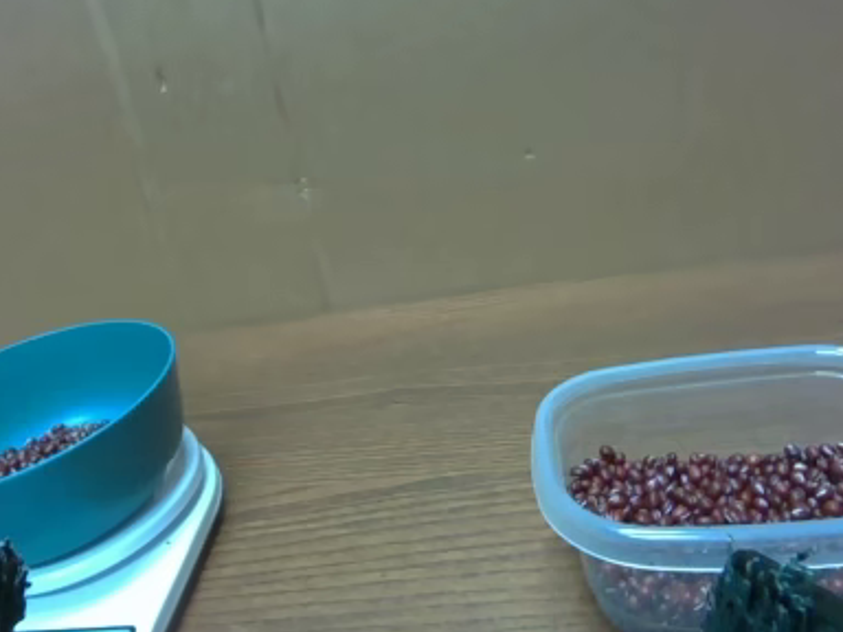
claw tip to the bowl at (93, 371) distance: 40 cm
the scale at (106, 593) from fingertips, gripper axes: 13 cm to the left / 19 cm down / 19 cm forward
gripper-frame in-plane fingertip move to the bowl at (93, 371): 18 cm to the left / 14 cm down
